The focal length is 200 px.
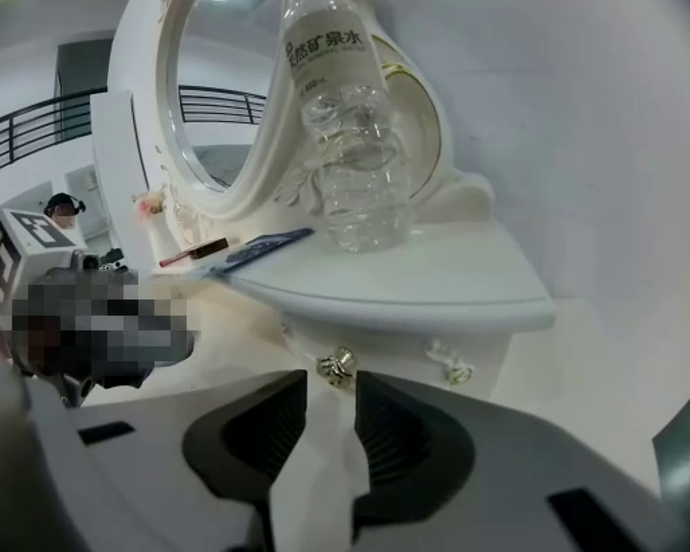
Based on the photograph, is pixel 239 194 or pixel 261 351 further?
pixel 239 194

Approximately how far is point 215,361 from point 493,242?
0.973 ft

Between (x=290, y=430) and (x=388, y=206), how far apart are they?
0.14 metres

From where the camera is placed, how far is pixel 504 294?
0.07 m

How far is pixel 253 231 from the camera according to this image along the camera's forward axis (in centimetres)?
32.5

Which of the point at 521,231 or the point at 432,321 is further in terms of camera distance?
the point at 521,231

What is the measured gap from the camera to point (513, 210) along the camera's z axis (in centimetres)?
17.0

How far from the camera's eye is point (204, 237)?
436mm

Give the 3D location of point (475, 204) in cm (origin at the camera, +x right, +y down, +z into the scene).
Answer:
(11.2, -6.1, 15.3)

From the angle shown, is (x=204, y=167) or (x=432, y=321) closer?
(x=432, y=321)

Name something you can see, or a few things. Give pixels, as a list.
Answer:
- water bottle (344,136)
- drawer (392,345)

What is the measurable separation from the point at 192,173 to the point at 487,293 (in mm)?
564

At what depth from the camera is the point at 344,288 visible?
99 mm

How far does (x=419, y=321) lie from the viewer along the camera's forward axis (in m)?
0.07

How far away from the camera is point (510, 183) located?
162 millimetres

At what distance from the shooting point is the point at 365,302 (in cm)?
8.3

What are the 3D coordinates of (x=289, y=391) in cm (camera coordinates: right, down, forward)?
(-2.5, 5.3, 8.4)

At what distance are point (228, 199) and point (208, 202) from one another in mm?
90
